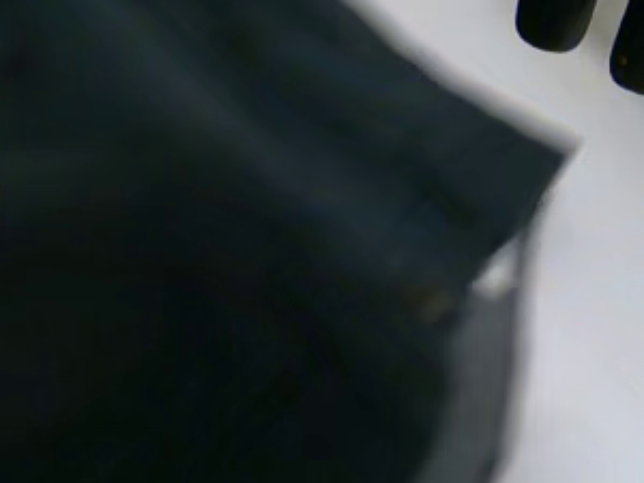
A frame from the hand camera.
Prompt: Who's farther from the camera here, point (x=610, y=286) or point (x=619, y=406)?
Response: point (x=610, y=286)

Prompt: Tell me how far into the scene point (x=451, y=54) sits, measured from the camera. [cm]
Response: about 58.5 cm

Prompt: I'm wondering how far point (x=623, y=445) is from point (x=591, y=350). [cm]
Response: about 5.2 cm

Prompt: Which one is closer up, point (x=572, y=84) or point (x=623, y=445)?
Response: point (x=623, y=445)

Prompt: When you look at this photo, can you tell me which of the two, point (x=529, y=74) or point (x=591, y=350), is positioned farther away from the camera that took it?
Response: point (x=529, y=74)

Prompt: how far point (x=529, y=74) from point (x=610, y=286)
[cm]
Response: about 27.5 cm

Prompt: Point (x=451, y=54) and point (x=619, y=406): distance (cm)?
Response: about 32.8 cm

